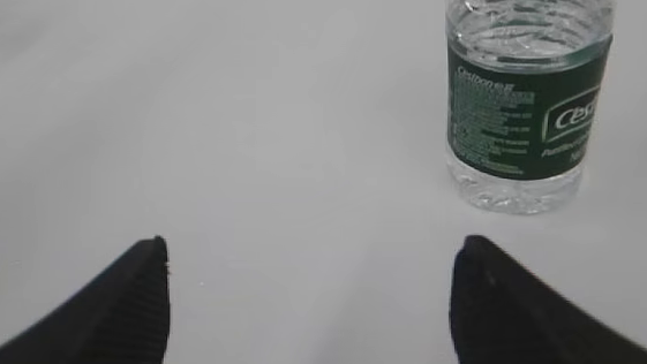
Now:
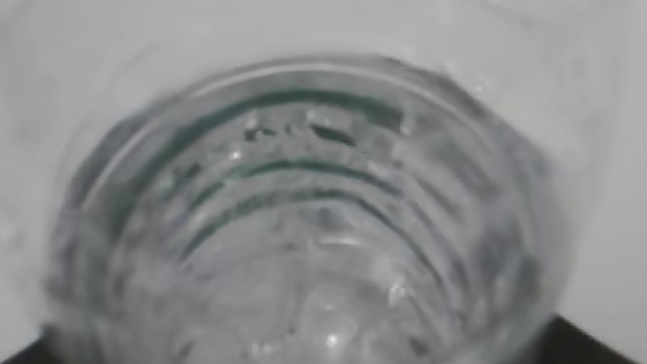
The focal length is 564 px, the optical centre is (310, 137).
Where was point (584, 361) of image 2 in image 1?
on the gripper
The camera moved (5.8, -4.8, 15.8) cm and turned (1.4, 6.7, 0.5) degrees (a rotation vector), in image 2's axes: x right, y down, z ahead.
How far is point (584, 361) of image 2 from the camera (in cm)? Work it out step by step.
Same point in image 1: it moves with the camera, so can't triangulate
Estimated depth ~ 7.3 cm
